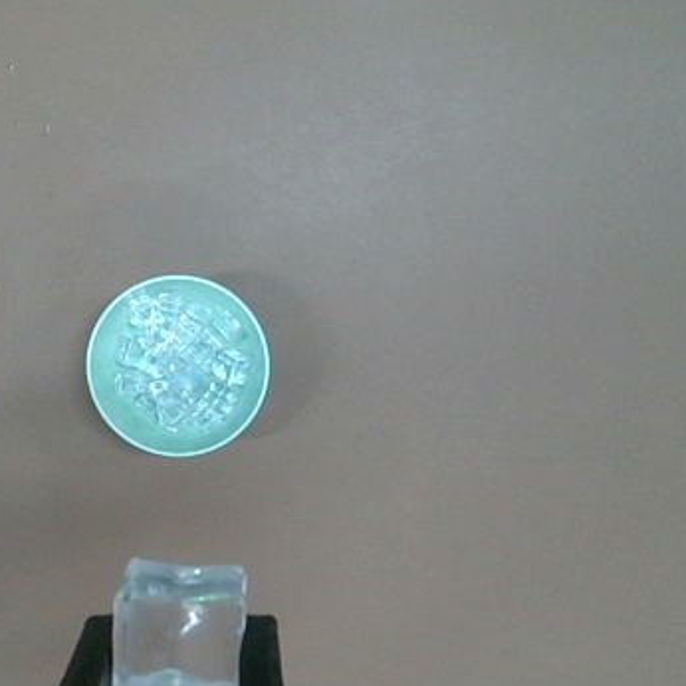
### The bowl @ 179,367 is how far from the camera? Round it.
59 centimeters.

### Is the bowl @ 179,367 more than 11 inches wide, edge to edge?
No.

